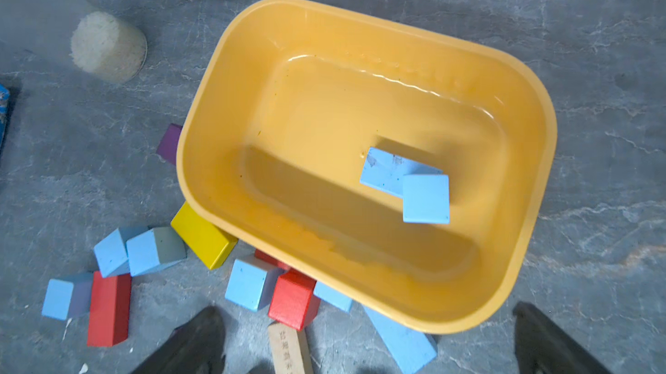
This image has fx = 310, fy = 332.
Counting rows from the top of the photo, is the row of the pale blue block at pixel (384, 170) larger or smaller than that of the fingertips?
Smaller.

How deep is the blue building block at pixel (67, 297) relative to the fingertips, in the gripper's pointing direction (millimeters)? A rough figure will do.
123

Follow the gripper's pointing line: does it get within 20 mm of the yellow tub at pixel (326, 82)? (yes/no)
No.

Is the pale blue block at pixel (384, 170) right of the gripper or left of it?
right

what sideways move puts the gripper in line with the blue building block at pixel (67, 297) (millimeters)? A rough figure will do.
left by 270

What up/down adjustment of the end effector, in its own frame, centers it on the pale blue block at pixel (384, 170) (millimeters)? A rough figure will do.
down by 36

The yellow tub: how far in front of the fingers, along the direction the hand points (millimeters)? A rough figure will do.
211

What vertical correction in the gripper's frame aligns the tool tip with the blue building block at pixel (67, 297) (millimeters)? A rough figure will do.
down by 149

